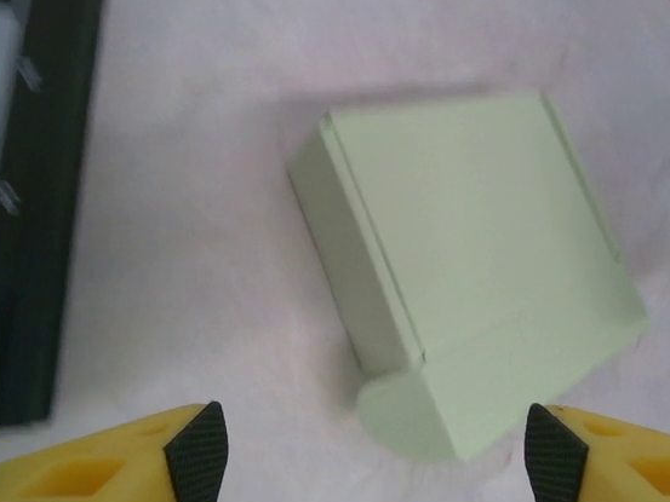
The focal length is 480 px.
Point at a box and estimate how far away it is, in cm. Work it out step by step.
Location: (482, 288)
Opposite edges: (426, 103), (519, 421)
Size in pixels = √((519 − 426)² + (421 − 103)²) = 331 px
Actual size ≈ 14.4 cm
Depth = focal length × actual size / size in pixels = 480 × 14.4 / 331 = 20.9 cm
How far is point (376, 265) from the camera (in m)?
0.181
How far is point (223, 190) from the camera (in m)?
0.203
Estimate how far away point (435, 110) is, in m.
0.219
